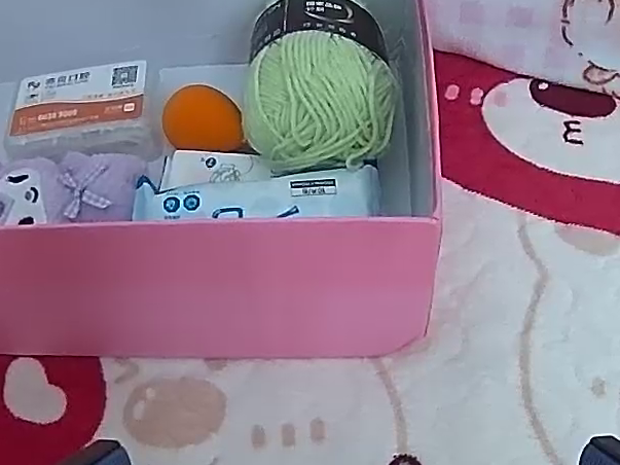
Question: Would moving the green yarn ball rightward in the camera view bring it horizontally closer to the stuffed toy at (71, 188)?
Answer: no

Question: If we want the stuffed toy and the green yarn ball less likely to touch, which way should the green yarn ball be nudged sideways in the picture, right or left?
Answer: right

